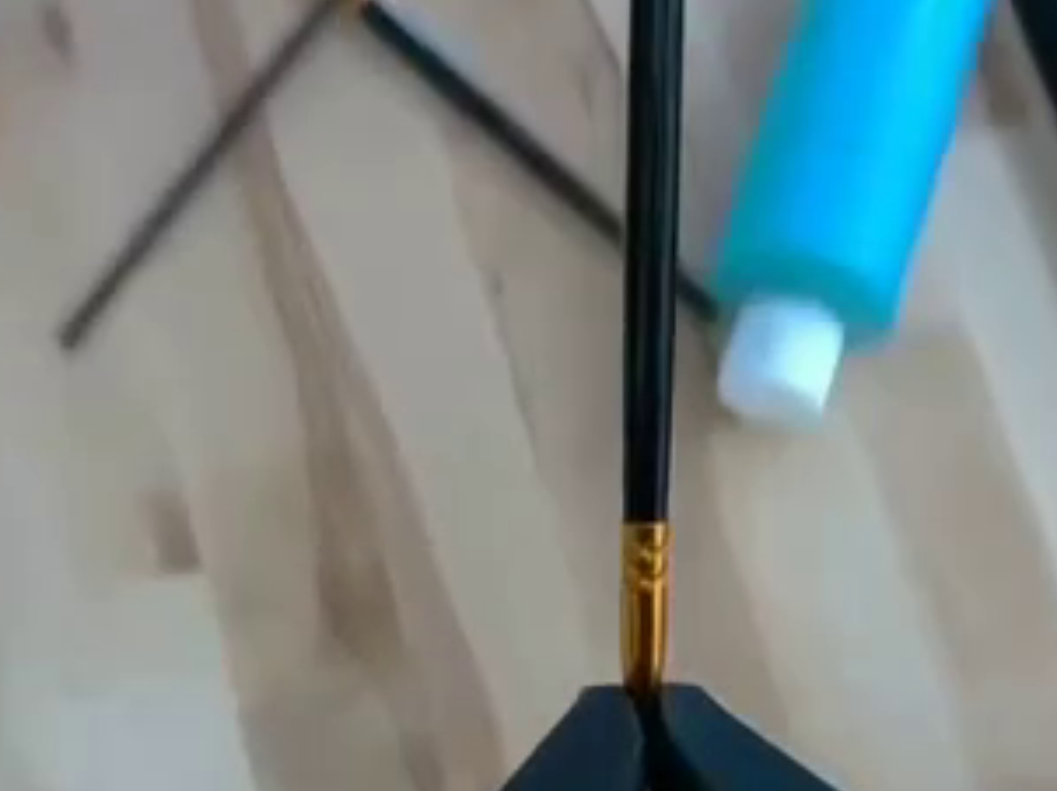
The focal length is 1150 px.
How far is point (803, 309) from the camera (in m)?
0.277
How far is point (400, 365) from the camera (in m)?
0.298
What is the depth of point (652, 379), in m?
0.103
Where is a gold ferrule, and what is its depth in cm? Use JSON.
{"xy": [642, 572], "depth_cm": 10.2}
